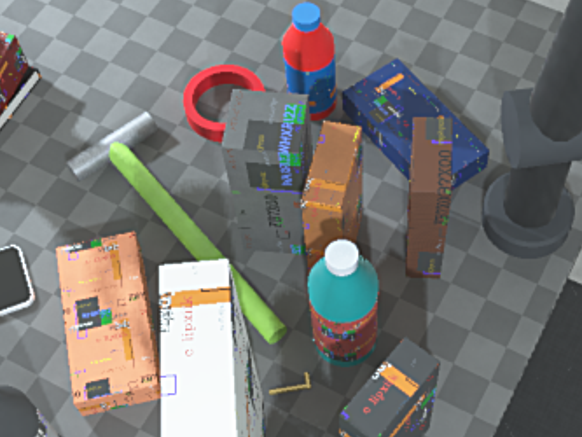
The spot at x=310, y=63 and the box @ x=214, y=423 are 524 mm apart.
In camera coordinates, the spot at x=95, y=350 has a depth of 1046 mm.
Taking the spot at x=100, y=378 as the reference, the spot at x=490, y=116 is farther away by 177 mm.
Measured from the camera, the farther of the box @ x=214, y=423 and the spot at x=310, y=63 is the spot at x=310, y=63.
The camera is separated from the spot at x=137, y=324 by 1058 mm.
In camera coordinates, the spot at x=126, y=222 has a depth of 1164 mm.
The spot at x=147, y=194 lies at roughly 1155 mm from the camera.
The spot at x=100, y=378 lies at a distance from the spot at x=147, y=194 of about 227 mm.
